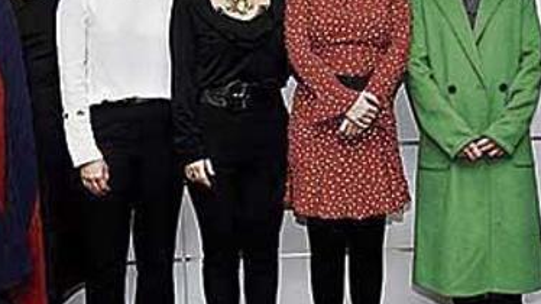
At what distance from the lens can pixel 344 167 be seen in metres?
2.99

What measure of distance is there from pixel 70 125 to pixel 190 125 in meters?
0.31

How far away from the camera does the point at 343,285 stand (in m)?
3.17

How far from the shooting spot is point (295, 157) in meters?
3.04

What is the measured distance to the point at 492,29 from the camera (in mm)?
3017

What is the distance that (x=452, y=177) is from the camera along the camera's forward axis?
3.06 m

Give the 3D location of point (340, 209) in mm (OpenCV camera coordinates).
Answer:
(187, 152, 2995)

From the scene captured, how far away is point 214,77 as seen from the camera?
2.98 m

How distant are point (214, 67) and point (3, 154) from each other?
592 millimetres

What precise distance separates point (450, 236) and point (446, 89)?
1.33 ft

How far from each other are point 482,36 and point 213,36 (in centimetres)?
73

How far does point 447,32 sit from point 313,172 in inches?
20.8

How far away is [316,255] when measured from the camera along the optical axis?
313cm

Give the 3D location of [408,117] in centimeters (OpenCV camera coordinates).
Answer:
(44, -11, 359)

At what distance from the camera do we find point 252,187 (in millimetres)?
3048

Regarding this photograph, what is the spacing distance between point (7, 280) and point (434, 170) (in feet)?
3.87

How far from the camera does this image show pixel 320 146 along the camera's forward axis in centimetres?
299

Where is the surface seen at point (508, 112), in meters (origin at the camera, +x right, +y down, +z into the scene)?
(0.65, -0.11, 3.01)
